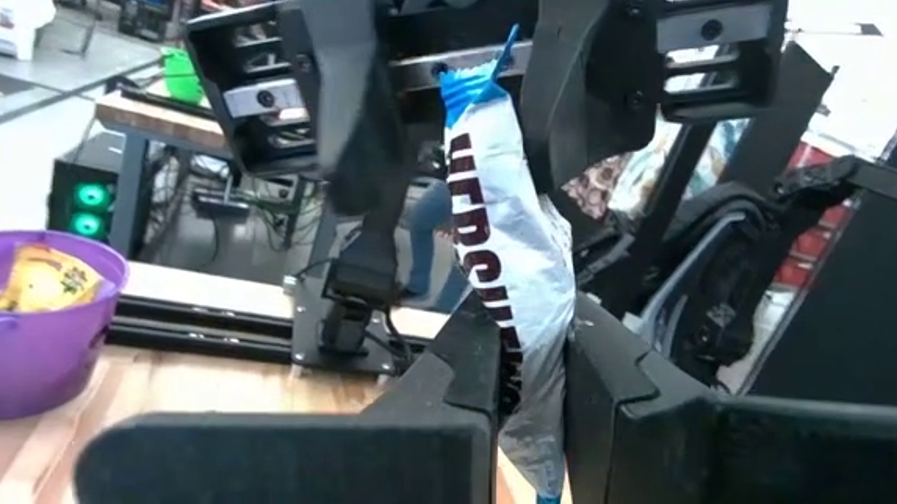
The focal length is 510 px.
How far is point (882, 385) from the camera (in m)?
1.638
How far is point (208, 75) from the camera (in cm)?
16.8
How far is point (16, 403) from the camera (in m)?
0.423
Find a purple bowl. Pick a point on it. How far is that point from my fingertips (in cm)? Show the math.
Where the fingertips would meet: pixel (523, 315), depth ≈ 11.0 cm
Purple bowl: pixel (36, 323), depth ≈ 39.1 cm
Ahead = object depth - fingertip depth = 39.1 - 11.0 = 28.1 cm
Right of the fingertips ≈ -35.3 cm
Down from the fingertips ≈ 5.6 cm
Distance = sqrt(ahead^2 + right^2 + down^2) = sqrt(28.1^2 + (-35.3)^2 + 5.6^2) = 45.5 cm
